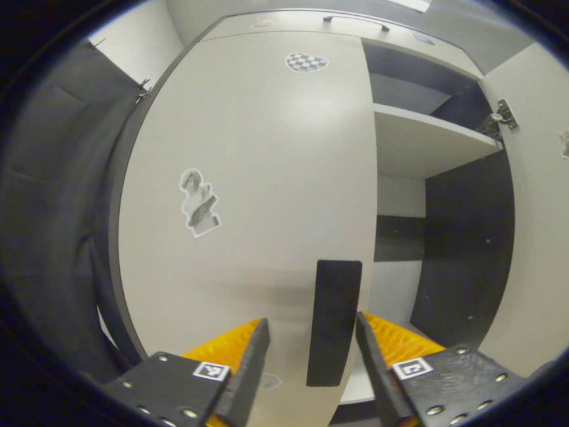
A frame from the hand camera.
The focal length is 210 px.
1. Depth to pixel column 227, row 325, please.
15.5 cm
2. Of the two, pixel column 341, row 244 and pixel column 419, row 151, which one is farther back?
Pixel column 419, row 151
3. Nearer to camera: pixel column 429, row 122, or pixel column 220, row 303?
Pixel column 220, row 303
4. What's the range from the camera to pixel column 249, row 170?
16.5 cm
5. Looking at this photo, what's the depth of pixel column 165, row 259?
15.9 cm
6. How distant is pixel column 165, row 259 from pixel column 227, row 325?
8.4 cm
